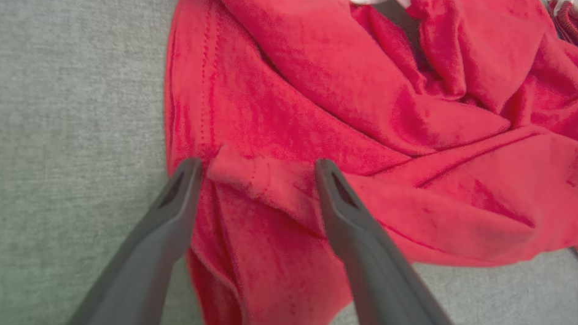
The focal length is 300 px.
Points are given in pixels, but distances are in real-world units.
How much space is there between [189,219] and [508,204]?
0.157m

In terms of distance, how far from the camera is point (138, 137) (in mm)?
107

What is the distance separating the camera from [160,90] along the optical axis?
0.370ft

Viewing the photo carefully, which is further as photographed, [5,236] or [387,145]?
[387,145]

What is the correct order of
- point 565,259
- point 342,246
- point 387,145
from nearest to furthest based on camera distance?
point 342,246 < point 387,145 < point 565,259

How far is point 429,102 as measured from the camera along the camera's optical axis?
0.472ft

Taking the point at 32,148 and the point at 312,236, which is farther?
the point at 312,236

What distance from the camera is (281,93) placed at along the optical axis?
0.124 meters

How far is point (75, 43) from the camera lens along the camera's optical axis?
0.337ft

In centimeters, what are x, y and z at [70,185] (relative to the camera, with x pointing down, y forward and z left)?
(0.8, 9.5, 7.2)

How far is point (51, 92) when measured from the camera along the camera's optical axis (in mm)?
97

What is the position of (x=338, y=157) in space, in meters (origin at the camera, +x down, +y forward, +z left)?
(-0.002, 0.133, -0.021)

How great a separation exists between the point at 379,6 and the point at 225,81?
103 mm

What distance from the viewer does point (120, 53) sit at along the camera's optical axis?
0.109m

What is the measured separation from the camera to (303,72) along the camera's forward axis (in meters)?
0.122

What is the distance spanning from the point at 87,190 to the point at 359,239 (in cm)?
8.8

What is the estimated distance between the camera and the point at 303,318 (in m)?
0.113

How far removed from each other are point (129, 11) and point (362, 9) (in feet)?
0.369

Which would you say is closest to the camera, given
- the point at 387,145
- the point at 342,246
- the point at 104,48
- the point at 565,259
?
the point at 342,246

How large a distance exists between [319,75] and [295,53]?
1.3 cm

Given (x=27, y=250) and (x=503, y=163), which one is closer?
(x=27, y=250)

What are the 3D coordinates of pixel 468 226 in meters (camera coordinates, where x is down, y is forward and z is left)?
(0.029, 0.144, -0.082)

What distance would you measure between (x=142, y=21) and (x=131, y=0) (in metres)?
0.011
